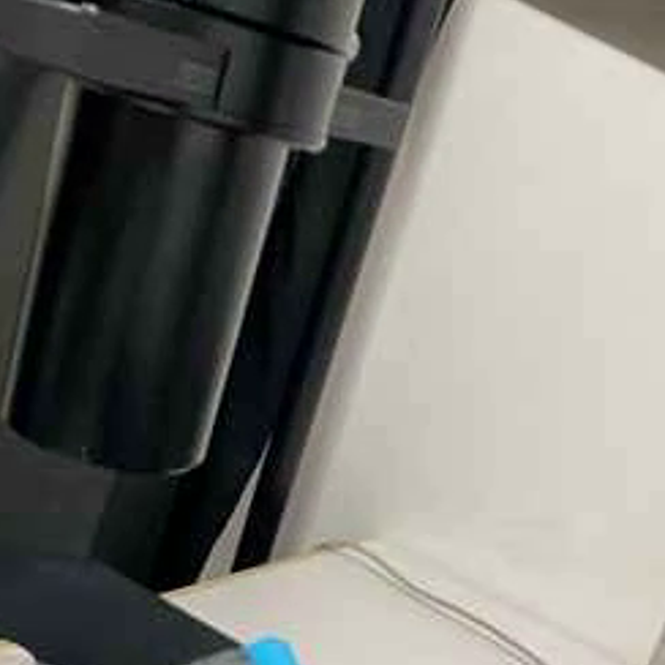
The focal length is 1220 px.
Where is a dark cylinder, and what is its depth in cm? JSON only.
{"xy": [164, 197], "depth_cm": 22.7}
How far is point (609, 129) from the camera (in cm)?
95.3
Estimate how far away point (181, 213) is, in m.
0.229
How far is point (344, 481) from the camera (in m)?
1.111
